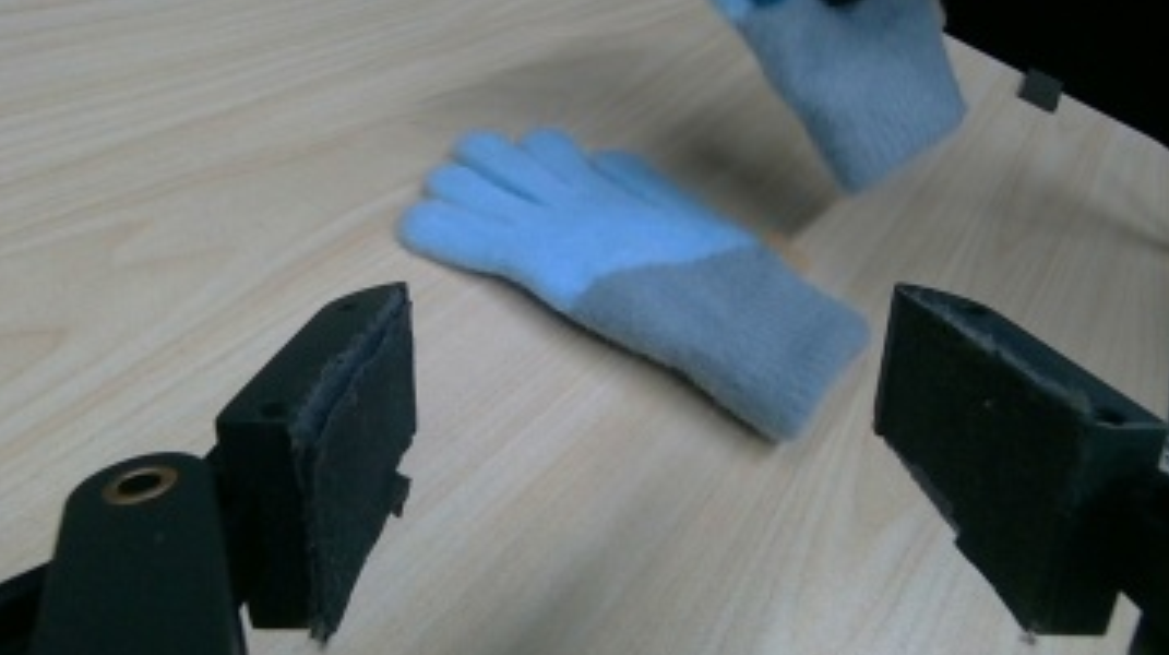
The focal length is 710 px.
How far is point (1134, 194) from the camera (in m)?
0.335
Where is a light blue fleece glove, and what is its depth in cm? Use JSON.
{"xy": [564, 221], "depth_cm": 20.7}
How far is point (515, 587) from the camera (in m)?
0.142
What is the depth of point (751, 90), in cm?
31.7
